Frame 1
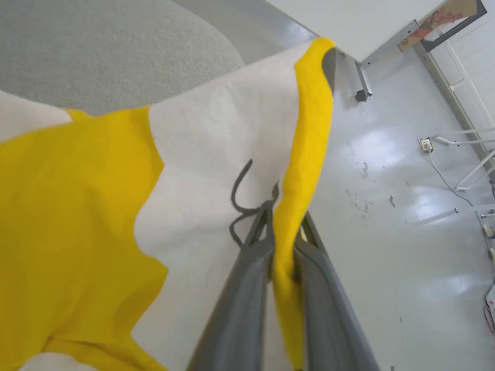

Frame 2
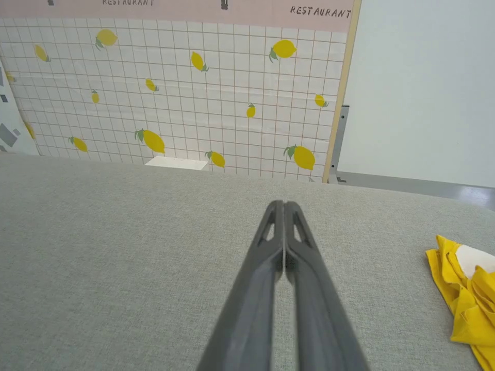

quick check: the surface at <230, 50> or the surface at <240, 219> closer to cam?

The nearer one is the surface at <240, 219>.

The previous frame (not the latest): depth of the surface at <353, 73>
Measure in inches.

53.1 inches, roughly.

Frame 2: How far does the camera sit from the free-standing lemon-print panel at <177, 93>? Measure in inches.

About 36.3 inches.

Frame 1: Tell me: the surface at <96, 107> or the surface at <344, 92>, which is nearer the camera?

The surface at <96, 107> sits closer.

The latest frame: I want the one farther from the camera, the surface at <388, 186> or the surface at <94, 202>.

The surface at <388, 186> is further.

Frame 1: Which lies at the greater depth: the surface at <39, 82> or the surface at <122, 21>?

The surface at <122, 21>, by depth.

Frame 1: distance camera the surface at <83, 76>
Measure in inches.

8.0 inches from the camera.

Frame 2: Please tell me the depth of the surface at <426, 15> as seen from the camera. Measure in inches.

Approximately 30.8 inches.

